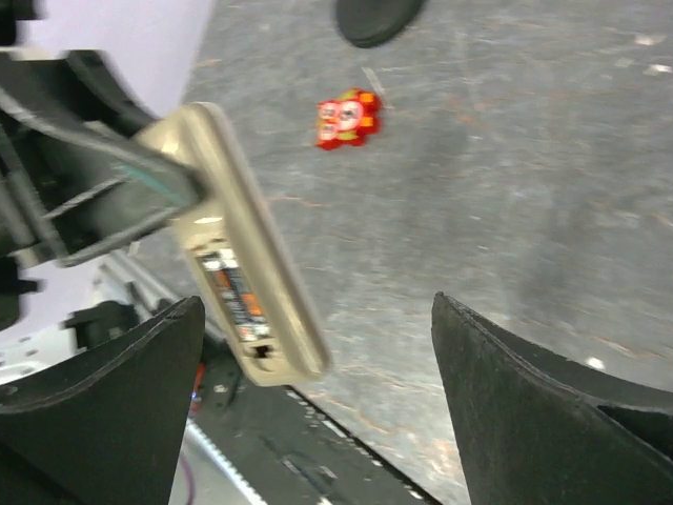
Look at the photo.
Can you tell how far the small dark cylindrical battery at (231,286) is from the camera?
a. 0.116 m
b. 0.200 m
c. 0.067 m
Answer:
b. 0.200 m
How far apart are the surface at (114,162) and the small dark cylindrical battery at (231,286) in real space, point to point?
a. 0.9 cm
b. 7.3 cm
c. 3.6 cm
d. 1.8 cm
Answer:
b. 7.3 cm
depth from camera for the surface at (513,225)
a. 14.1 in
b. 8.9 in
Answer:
a. 14.1 in
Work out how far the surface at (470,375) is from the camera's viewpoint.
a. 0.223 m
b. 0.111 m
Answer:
b. 0.111 m
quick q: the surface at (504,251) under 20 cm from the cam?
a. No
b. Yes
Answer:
a. No
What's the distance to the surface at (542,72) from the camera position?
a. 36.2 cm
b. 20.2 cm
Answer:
a. 36.2 cm
